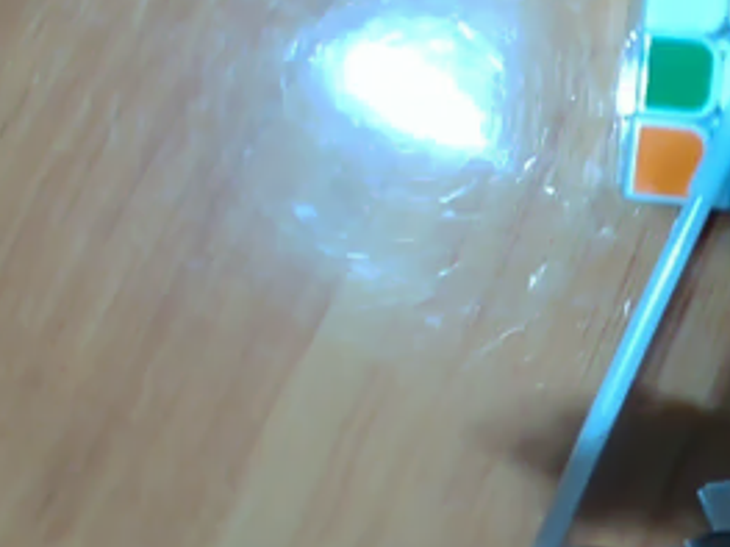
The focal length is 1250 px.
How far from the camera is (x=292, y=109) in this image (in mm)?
325

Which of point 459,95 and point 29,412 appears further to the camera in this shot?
point 29,412

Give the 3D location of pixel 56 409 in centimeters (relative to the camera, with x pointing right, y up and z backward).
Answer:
(-7.8, -3.5, -34.3)

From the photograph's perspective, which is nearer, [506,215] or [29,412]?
[506,215]

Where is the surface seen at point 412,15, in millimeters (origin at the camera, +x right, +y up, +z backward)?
(12, 65, -318)

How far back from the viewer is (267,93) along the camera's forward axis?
1.068ft

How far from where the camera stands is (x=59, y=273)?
339 mm

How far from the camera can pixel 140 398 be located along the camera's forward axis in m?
0.34

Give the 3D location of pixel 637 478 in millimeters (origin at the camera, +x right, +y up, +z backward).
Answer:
(70, -54, -322)

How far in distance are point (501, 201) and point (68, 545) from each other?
5.67 inches

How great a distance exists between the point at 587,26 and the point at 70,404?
0.539 ft

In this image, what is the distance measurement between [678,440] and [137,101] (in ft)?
0.54

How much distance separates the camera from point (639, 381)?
0.32 m

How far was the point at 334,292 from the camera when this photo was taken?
0.33 metres

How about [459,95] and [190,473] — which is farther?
[190,473]

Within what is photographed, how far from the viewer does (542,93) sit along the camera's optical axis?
31.5 centimetres

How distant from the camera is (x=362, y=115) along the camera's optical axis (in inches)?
12.70

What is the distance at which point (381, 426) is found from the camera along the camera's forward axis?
0.33 metres

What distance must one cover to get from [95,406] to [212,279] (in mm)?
45

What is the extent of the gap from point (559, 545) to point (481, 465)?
2.9cm

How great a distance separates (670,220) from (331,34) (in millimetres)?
98
